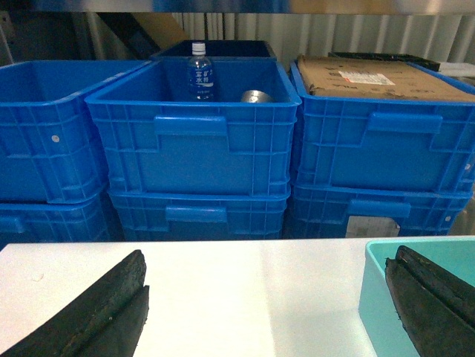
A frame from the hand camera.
- In the photo, does the blue box seen at 168,143 appear to the left of the hand?
A) No
B) Yes
- B)
- What's the approach-axis offset to the blue box seen at 168,143 from the fingertips?
A) 0.175m
B) 0.353m
- B)
